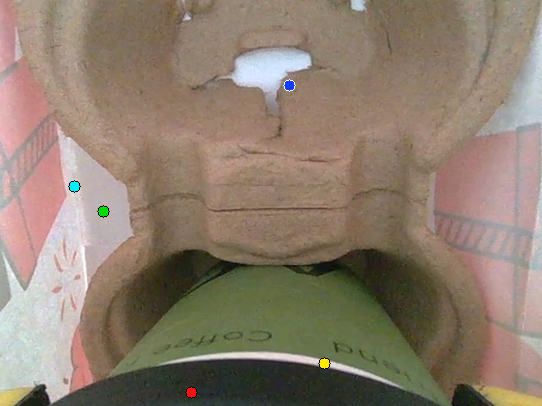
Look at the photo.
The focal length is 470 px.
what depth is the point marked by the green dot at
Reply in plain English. The depth is 0.155 meters.
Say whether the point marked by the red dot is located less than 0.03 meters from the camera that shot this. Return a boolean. False
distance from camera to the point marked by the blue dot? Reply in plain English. The depth is 0.136 meters.
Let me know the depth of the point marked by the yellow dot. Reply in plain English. I'd estimate 0.062 meters.
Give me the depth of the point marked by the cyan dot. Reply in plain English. It's roughly 0.152 meters from the lens.
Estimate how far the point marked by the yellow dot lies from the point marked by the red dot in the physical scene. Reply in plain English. Just about 0.020 meters.
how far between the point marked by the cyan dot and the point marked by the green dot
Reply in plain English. It comes to 0.012 meters.
